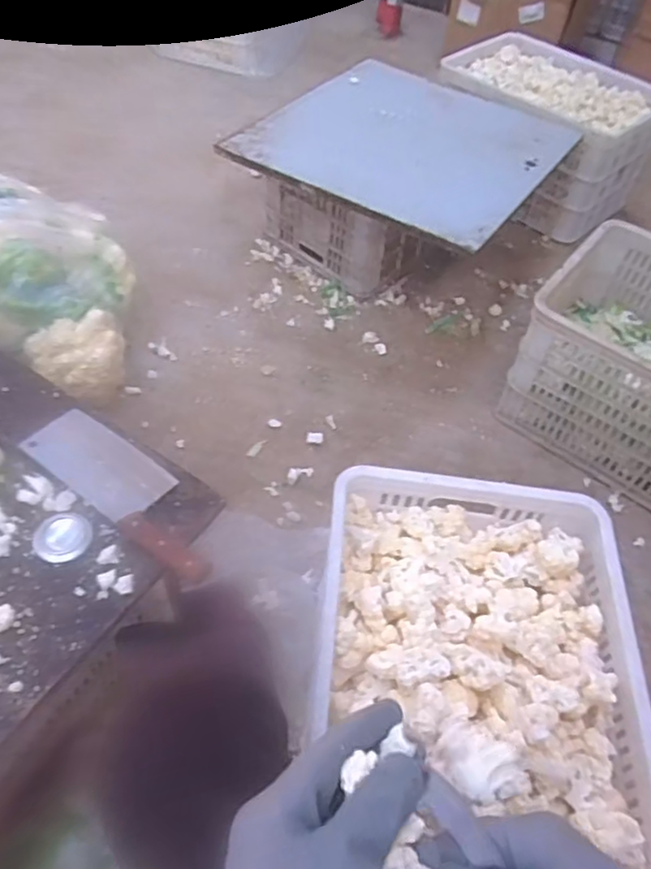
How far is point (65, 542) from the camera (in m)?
0.70
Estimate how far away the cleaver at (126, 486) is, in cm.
75.2
